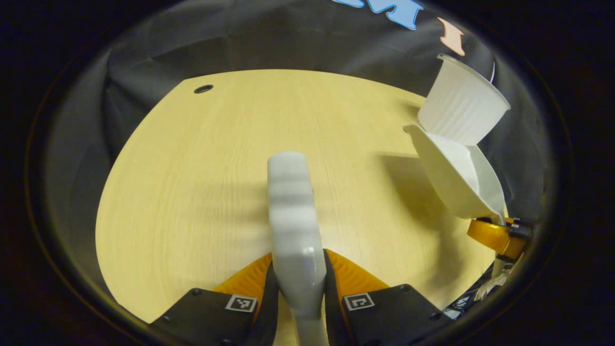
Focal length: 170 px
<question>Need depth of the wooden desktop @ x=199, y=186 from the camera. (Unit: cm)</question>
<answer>17.6</answer>
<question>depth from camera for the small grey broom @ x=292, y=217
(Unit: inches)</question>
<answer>4.4</answer>
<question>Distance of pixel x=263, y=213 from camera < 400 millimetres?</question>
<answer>yes</answer>
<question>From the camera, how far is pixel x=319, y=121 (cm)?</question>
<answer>27.1</answer>
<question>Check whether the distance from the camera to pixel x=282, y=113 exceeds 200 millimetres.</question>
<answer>yes</answer>
